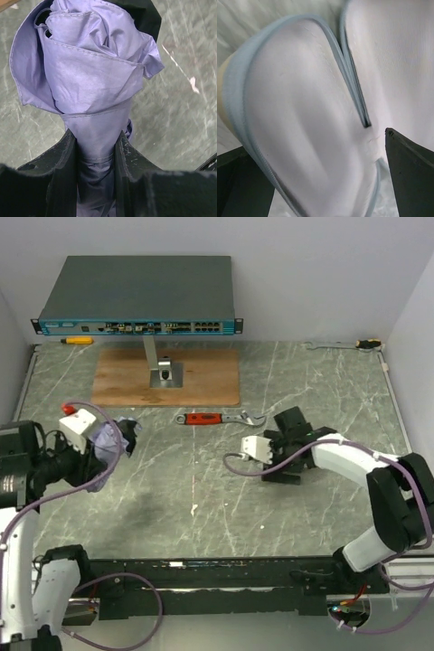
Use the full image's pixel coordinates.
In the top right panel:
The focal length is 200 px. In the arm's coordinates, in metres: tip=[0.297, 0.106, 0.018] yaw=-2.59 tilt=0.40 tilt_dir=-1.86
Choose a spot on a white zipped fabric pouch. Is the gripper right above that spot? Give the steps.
White zipped fabric pouch: at (317, 104)
Spot straight below the gripper: (330, 123)
Gap right in the picture ~ -0.009 m
Gap up in the picture ~ 0.020 m
Picture right, in the arm's axes = (cos(yaw), sin(yaw)) = (cos(-2.59), sin(-2.59)) = (-0.852, -0.524)
Picture up, in the arm's axes = (-sin(yaw), cos(yaw)) = (0.524, -0.852)
Move = gap right * picture right + gap up * picture up = -0.009 * (-0.852, -0.524) + 0.020 * (0.524, -0.852) = (0.018, -0.012) m
Goal = tip + move = (0.297, 0.106) + (0.018, -0.012) = (0.315, 0.094) m
Distance to move = sqrt(0.018**2 + (-0.012)**2) = 0.022 m
Lined up (within 0.02 m)? 0.022 >= 0.02, so no
